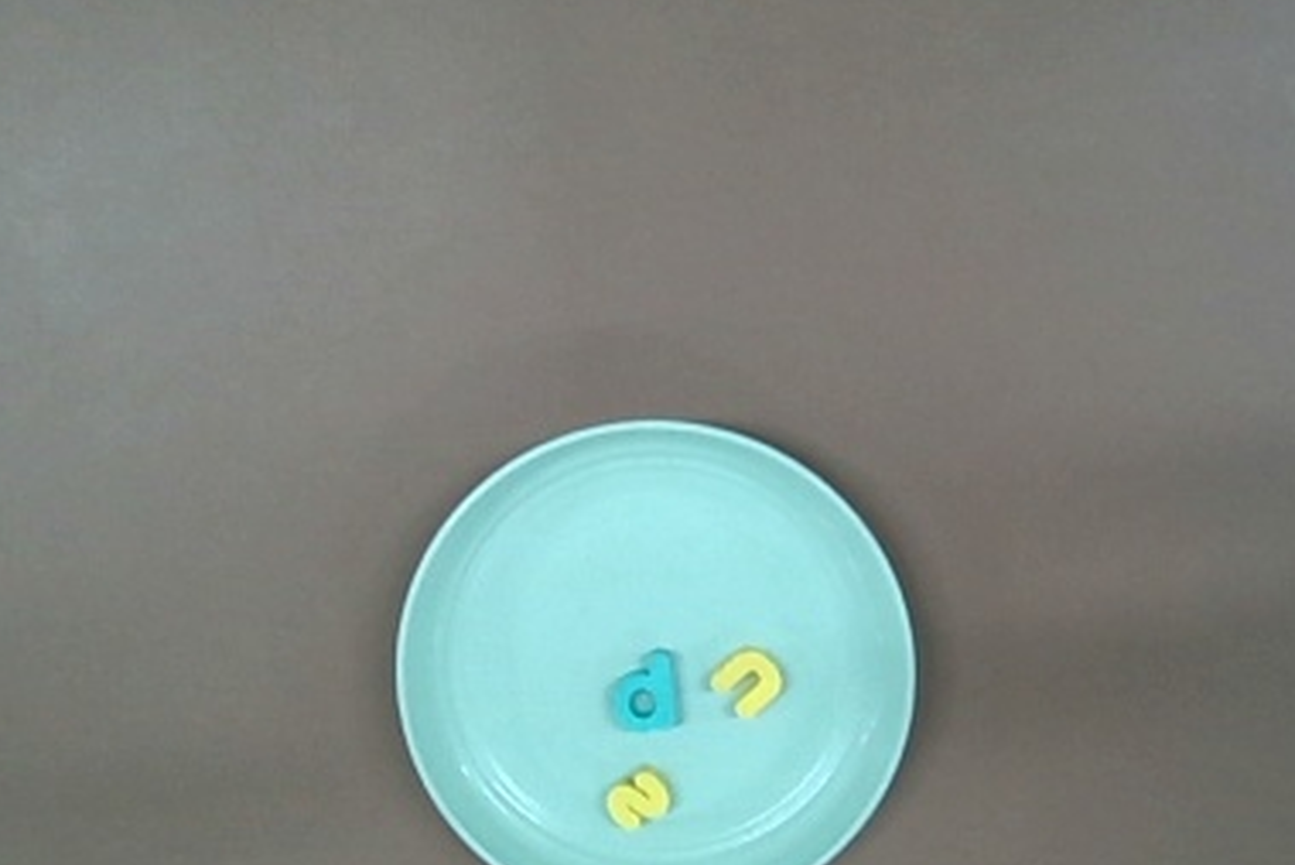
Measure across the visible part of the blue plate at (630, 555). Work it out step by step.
Physical size ≈ 19.7 cm
Opposite edges: (398, 671), (914, 671)
Size in the image = 914 - 398 = 516 px
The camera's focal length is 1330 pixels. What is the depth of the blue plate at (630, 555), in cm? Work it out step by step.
Distance from the camera = focal length * physical size / size in the image = 1330 * 19.7 / 516 = 50.8 cm
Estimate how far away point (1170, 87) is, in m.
0.498
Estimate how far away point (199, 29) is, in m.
0.503
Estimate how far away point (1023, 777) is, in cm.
53.3
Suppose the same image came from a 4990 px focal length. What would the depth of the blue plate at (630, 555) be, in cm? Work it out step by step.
Distance from the camera = focal length * physical size / size in the image = 4990 * 19.7 / 516 = 190.5 cm
